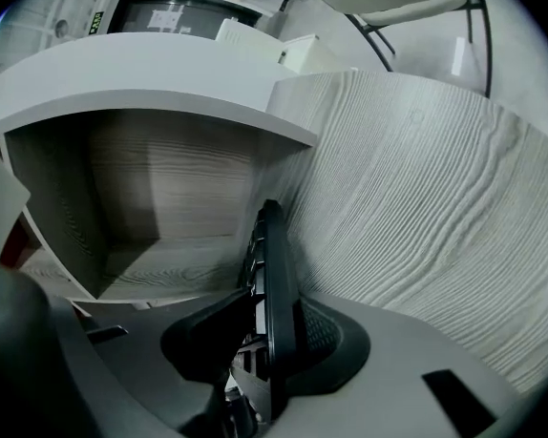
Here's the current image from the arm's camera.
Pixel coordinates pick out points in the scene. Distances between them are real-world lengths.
- the spot at 386,277 ↔ the spot at 354,168 distance: 7.7 centimetres
- viewer distance to the spot at 395,198: 7.2 centimetres
- measured depth of the spot at 354,168: 9.4 centimetres
- lens-to-spot at 169,140 distance: 17.2 centimetres
